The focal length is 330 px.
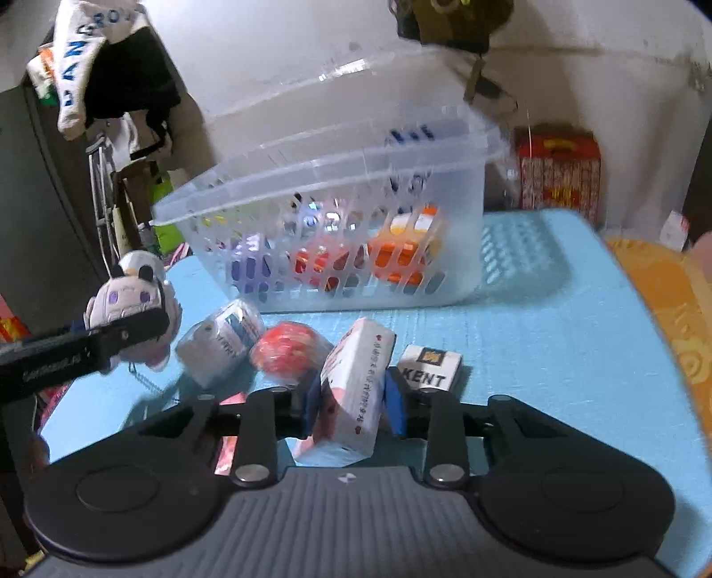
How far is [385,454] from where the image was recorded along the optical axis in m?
0.16

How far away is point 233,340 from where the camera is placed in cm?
23.7

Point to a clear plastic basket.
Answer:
[337,187]

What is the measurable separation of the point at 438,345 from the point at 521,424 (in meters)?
0.15

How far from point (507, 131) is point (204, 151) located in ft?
3.52

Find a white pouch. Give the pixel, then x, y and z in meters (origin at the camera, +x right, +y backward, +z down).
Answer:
[222,342], at (-0.097, -0.232, 0.034)

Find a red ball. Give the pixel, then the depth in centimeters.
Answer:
[287, 349], 19.9 centimeters

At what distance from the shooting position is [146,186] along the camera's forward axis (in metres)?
1.22

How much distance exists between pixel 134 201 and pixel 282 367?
1552mm

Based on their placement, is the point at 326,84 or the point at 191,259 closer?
the point at 191,259

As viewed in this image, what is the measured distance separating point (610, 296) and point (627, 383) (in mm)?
87

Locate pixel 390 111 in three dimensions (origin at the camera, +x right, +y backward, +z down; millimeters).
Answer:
(111, -874, -552)

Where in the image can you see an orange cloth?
(668, 293)

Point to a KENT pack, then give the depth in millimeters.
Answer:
(429, 366), 189 millimeters

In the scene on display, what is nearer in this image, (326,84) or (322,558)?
(322,558)

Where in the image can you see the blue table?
(556,337)

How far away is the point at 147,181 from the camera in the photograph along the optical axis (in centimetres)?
120.7

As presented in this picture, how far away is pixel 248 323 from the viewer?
0.811 ft

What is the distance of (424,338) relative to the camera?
232 millimetres

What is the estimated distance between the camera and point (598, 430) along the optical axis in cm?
13.5

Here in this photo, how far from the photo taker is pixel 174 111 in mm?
1025

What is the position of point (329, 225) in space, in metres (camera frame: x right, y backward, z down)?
(-0.016, -0.220, -0.048)

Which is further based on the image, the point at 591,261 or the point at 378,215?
the point at 591,261
